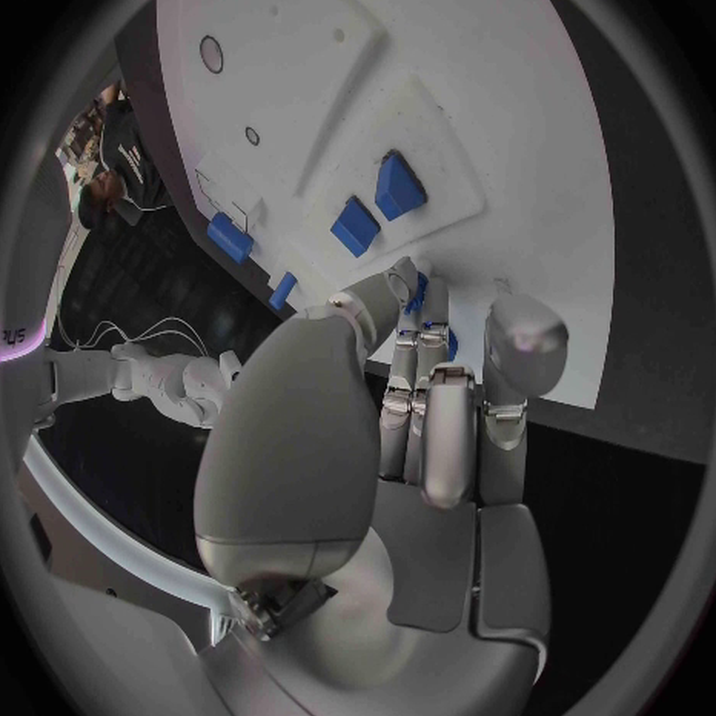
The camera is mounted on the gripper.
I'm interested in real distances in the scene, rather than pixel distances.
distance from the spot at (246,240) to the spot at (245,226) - 6.8 centimetres.
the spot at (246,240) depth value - 23.4 centimetres.
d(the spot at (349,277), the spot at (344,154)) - 10.7 centimetres.
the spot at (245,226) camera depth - 17.6 centimetres.
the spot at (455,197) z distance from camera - 7.5 centimetres.
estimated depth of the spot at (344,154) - 8.5 centimetres.
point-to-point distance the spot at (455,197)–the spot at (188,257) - 120.8 centimetres.
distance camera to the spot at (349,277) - 19.0 centimetres.
